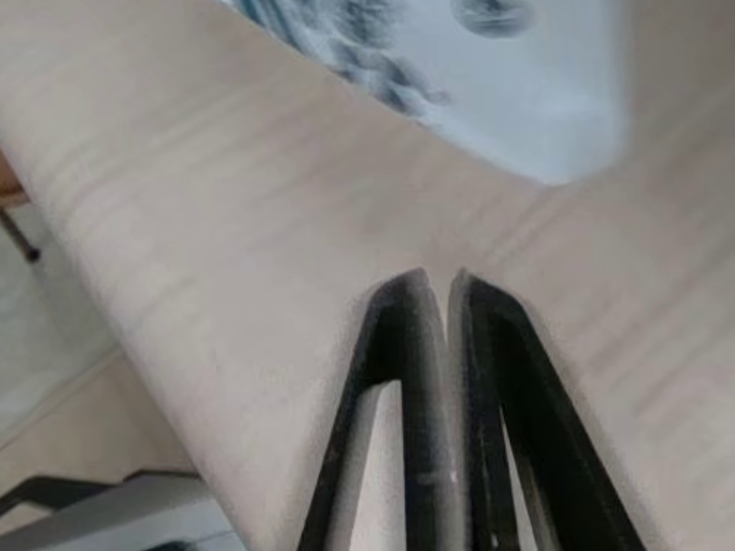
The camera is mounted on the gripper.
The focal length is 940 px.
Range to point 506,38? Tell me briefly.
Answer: From where the picture was taken, point 506,38 is about 7.8 in away.
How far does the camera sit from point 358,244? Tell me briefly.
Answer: Measured from the camera, point 358,244 is 14.2 in away.
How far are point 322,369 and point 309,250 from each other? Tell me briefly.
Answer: Point 322,369 and point 309,250 are 2.0 in apart.
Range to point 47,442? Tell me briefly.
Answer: The camera sees point 47,442 at a depth of 53.8 in.
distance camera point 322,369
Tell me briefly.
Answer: In camera coordinates, point 322,369 has a depth of 13.3 in.
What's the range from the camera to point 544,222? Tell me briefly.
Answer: The z-distance from the camera to point 544,222 is 13.5 in.
